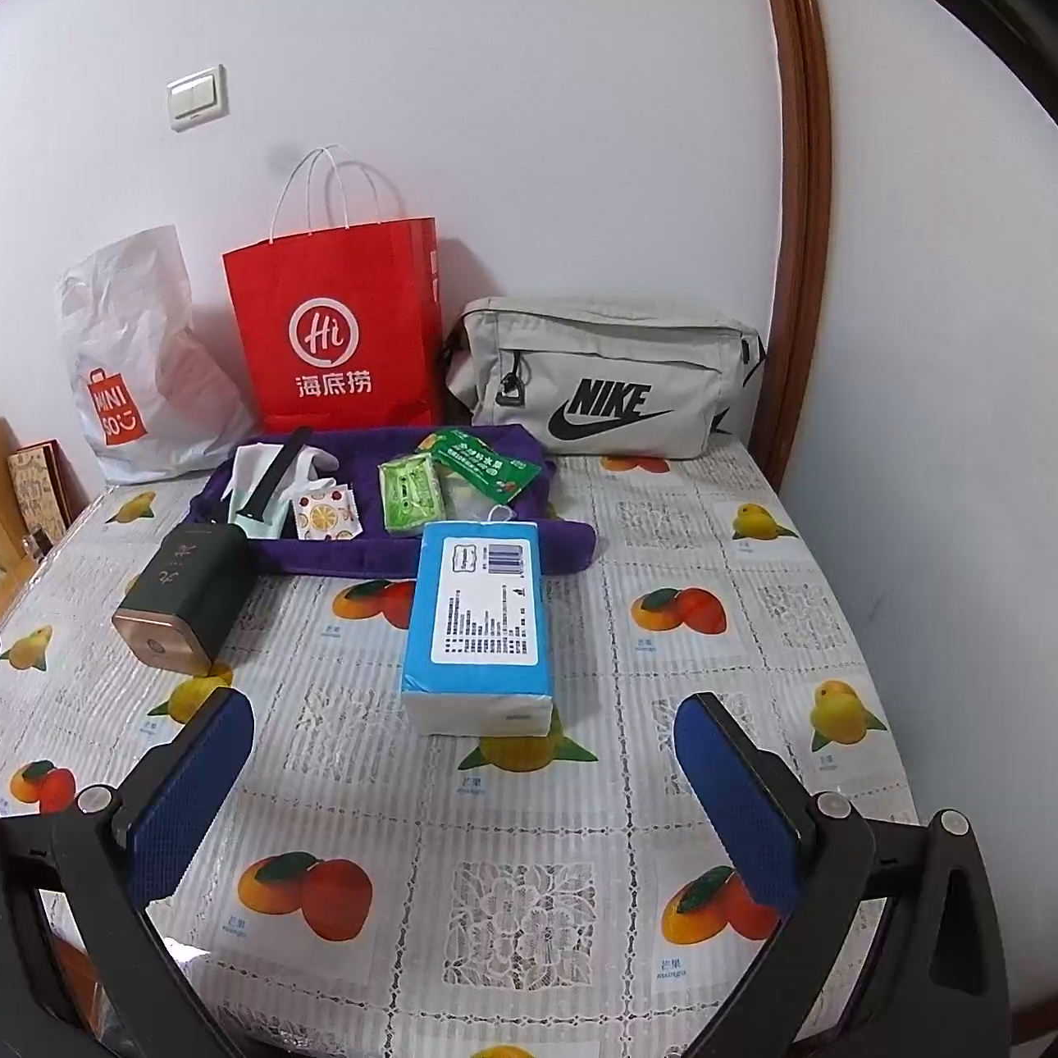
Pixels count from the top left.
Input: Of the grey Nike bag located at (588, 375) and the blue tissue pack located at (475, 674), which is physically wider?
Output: grey Nike bag
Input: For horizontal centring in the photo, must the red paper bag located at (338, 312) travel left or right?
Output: right
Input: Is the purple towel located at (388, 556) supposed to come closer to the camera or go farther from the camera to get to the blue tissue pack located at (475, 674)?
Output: closer
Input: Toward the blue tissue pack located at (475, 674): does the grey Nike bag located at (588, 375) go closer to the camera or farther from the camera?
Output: closer
